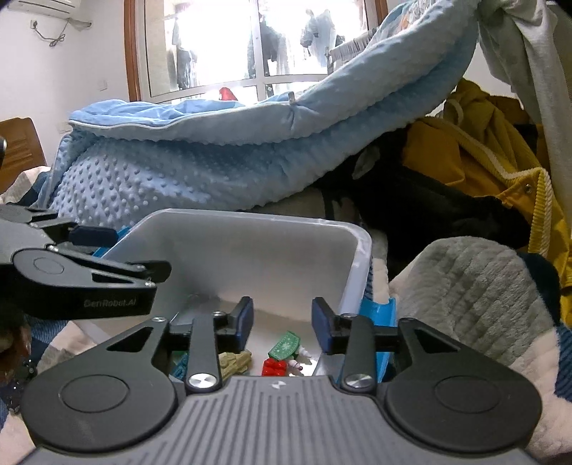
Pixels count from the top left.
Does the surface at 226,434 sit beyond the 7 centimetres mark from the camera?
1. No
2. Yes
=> 1
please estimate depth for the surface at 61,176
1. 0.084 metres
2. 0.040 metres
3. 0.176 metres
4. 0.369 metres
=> 4
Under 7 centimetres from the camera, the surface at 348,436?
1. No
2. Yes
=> 2
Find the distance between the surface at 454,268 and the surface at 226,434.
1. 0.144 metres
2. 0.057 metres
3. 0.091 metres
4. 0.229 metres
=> 4
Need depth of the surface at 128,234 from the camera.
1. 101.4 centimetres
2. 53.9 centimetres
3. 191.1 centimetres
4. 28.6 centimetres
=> 4
